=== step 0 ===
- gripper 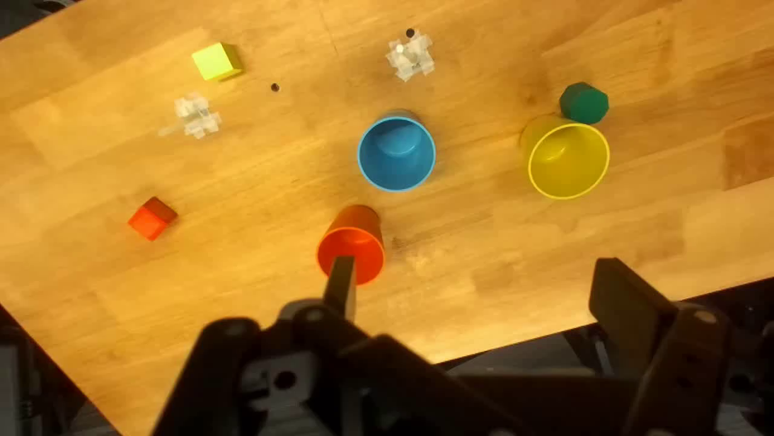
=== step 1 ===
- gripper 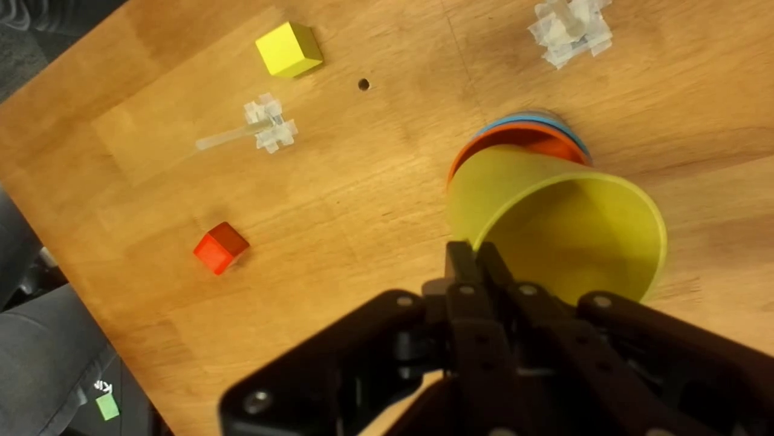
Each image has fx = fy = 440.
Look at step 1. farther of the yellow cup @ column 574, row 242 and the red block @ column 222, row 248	the red block
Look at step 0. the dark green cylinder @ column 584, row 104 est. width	5.1 cm
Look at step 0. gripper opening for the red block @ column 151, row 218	4.7 cm
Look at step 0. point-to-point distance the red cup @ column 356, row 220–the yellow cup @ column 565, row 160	24.5 cm
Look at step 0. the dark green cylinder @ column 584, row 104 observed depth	45.2 cm
